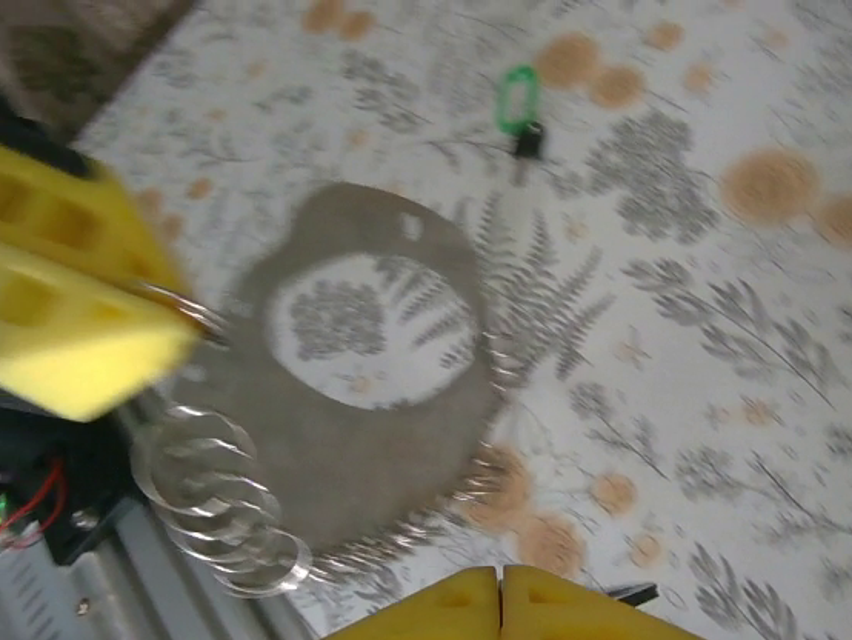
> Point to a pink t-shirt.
Not in the image
